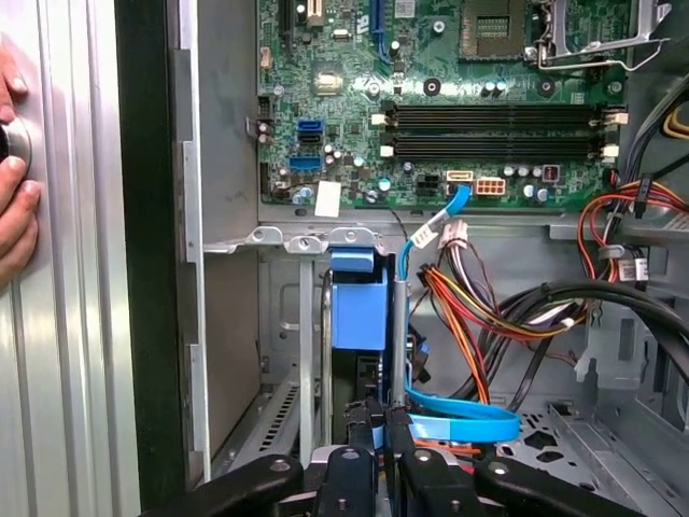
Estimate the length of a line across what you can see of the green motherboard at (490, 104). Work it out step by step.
True span ≈ 24.0 cm
Endpoints: (260, 103), (622, 105)
Span in pixels = √((622 - 260)² + (105 - 103)²) = 362 px
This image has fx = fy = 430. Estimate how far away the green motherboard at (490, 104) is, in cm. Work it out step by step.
Depth = focal length × true span / span in pixels = 430 × 24.0 / 362 = 28.5 cm
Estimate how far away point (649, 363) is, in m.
0.301
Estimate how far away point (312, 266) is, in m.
0.173
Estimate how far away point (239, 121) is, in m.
0.275
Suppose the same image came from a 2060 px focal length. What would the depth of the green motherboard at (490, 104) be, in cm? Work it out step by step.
Depth = focal length × true span / span in pixels = 2060 × 24.0 / 362 = 136.6 cm
